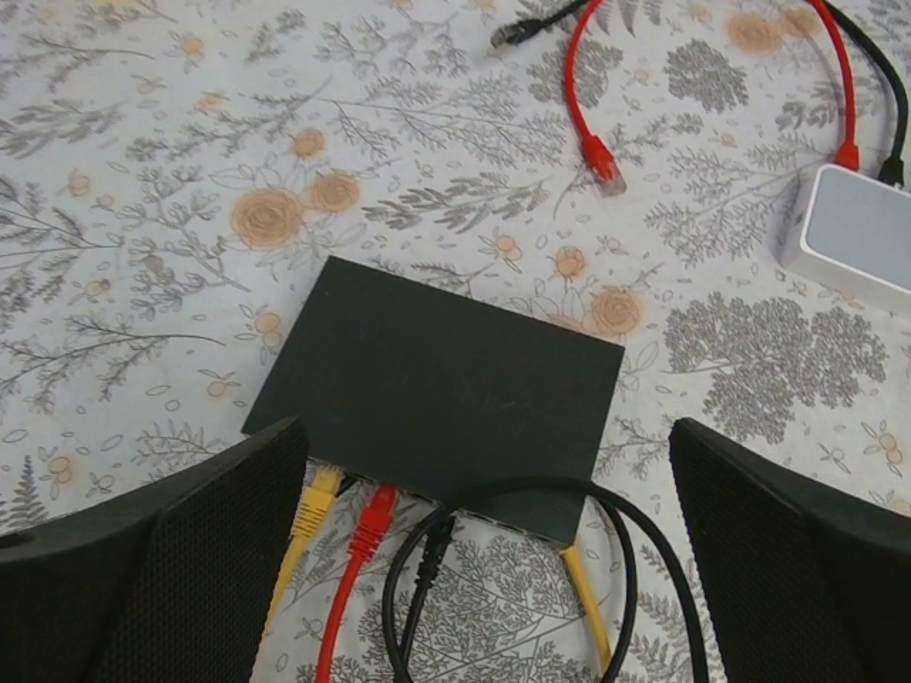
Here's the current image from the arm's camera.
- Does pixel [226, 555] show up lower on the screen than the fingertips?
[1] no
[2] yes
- [2]
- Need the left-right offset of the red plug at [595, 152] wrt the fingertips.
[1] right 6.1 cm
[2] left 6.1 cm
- [1]
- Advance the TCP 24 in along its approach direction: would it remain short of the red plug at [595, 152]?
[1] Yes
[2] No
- [2]
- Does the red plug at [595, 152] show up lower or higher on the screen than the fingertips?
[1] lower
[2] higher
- [2]
